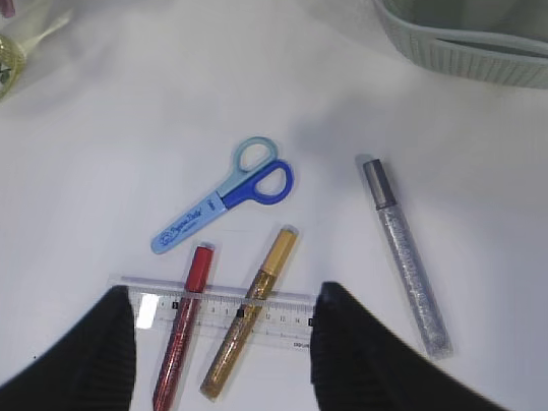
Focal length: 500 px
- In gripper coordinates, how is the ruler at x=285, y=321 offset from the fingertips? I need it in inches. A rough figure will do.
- right: 2 inches, down: 6 inches, forward: 7 inches
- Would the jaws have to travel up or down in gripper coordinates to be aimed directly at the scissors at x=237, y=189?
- down
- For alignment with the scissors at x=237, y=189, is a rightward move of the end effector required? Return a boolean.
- true
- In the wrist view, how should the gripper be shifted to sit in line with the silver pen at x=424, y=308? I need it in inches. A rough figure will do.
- right: 5 inches, down: 5 inches
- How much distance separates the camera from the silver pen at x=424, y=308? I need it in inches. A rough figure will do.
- approx. 12 inches
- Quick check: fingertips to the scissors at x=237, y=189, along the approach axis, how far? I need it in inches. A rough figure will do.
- approx. 9 inches
